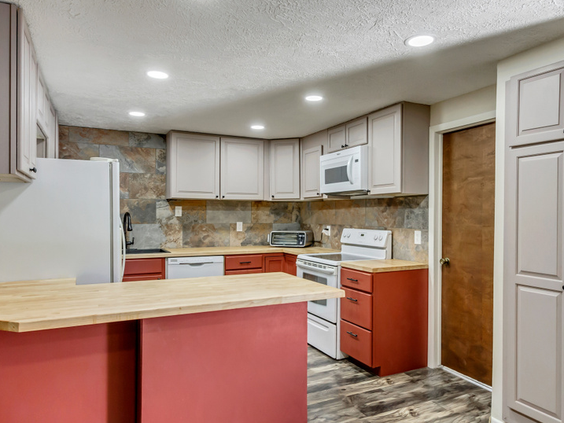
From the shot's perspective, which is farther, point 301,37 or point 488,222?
point 488,222

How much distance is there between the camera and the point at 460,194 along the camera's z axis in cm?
315

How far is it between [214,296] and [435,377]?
2.18 metres

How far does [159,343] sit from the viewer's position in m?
1.91

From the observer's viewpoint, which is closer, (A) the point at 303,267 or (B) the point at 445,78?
(B) the point at 445,78

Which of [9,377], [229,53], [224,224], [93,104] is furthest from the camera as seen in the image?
[224,224]

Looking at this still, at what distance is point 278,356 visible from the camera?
7.10 feet

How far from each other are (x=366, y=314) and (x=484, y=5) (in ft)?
7.49

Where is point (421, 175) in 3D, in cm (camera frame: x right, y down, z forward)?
(118, -30, 332)

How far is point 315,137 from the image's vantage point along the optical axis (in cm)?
450

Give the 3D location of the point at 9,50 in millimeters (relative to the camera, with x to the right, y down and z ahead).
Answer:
(-1228, -727, 1865)

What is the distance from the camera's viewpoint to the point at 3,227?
99.4 inches

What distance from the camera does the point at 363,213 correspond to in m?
4.20

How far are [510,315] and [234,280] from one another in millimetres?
1614

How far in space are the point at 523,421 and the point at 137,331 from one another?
7.15 ft

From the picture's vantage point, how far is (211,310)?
6.15 feet

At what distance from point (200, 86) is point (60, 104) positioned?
1347 millimetres

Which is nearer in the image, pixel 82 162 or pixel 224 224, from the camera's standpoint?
pixel 82 162

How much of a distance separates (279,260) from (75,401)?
114 inches

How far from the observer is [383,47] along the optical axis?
2.21m

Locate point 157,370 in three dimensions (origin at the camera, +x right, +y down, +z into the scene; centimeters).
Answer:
(-58, 75, 190)

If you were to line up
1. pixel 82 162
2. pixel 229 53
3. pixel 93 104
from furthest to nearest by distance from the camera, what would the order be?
pixel 93 104
pixel 82 162
pixel 229 53

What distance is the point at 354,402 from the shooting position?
2703 mm
